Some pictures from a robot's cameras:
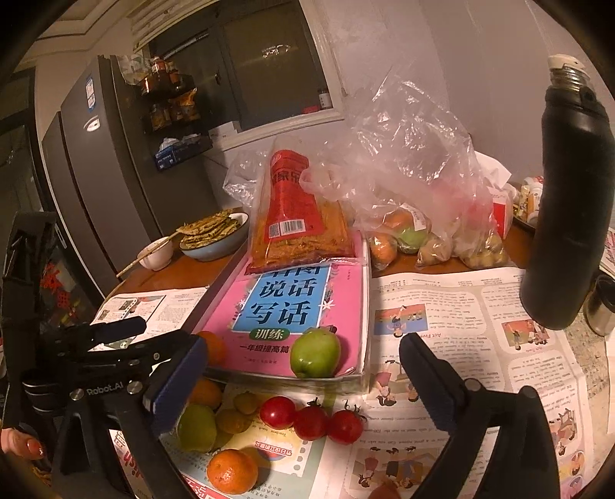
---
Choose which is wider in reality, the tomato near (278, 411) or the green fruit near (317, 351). The green fruit.
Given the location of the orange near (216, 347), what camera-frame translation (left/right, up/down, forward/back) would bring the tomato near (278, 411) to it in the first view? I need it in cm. 7.3 cm left; 3.5 cm up; 6.0 cm forward.
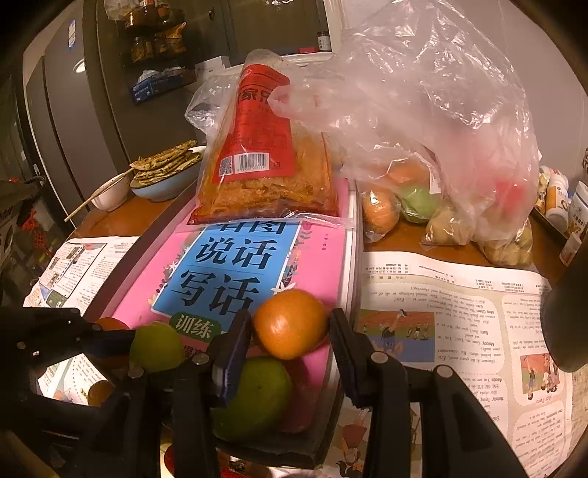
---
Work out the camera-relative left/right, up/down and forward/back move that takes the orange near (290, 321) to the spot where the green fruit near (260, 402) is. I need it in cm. 1.4 cm left; 3.5 cm down; 2.2 cm back.
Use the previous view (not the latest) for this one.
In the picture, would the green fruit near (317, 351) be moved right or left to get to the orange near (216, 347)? Left.
